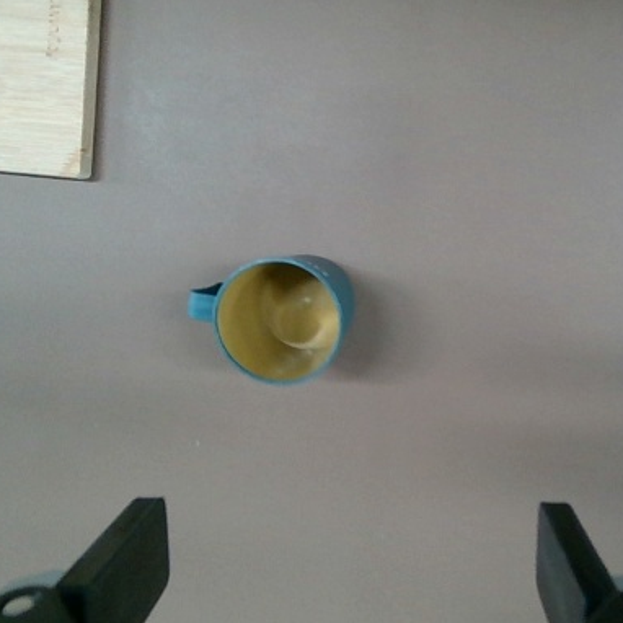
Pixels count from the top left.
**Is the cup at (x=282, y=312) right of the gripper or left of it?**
left

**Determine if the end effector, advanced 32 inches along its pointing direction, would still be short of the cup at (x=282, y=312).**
No

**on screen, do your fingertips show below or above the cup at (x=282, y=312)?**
Below

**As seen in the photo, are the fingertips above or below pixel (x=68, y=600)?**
Above

